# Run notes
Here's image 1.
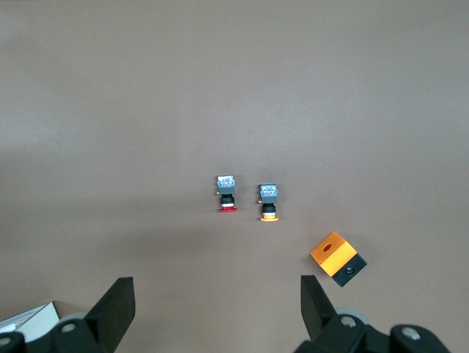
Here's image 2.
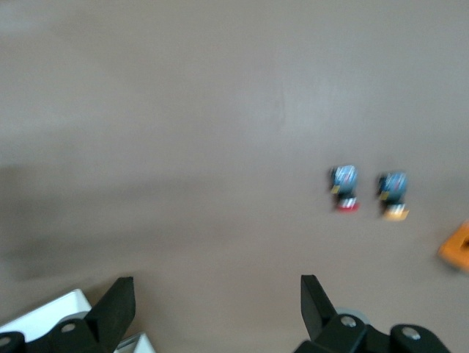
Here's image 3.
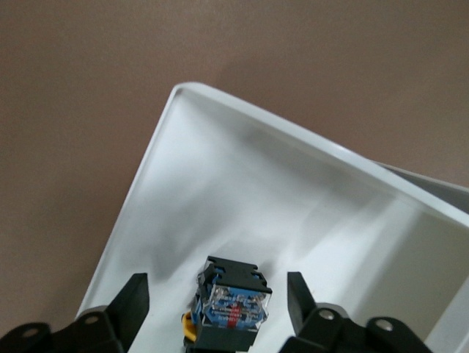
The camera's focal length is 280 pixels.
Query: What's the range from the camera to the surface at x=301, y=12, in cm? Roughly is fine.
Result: 22 cm
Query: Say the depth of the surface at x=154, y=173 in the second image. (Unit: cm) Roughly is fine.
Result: 50 cm
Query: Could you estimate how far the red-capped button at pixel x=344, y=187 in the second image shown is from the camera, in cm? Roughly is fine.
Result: 49 cm
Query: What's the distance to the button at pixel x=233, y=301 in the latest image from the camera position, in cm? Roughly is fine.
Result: 15 cm
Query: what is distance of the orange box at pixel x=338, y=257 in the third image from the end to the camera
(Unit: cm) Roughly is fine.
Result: 56 cm
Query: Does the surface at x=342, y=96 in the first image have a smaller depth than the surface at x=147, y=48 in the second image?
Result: nope
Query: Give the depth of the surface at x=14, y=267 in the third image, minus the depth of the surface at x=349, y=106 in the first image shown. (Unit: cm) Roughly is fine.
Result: -38 cm
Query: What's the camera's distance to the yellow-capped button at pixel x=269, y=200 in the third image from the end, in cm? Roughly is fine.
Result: 59 cm
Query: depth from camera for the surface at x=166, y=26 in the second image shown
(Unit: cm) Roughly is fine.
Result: 47 cm
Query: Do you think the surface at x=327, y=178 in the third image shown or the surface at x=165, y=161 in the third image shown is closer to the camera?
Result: the surface at x=165, y=161 in the third image shown
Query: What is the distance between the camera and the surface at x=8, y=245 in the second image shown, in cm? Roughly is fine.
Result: 51 cm
